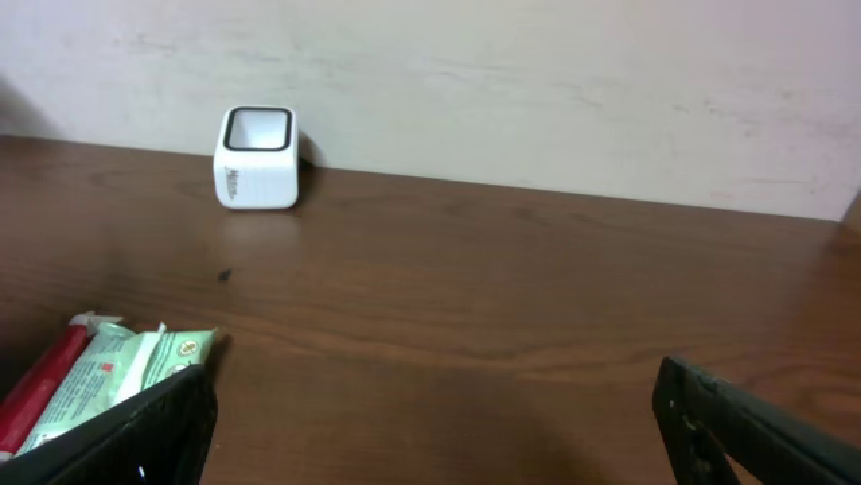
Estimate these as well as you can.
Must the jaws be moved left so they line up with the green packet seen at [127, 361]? Yes.
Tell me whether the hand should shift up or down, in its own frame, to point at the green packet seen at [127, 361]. Down.
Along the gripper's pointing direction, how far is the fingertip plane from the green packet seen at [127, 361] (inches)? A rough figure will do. Approximately 5 inches.
